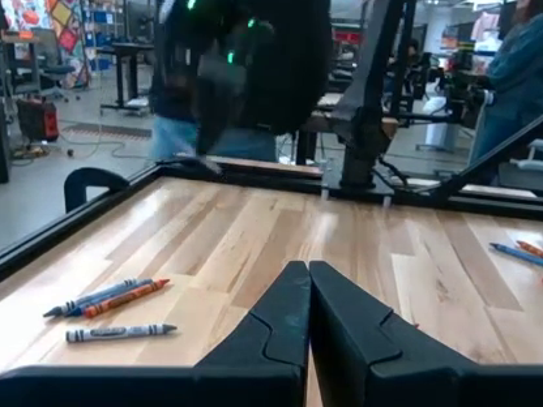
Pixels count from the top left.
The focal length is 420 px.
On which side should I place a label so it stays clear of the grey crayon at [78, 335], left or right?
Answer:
right
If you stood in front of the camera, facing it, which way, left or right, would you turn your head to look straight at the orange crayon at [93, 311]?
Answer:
right
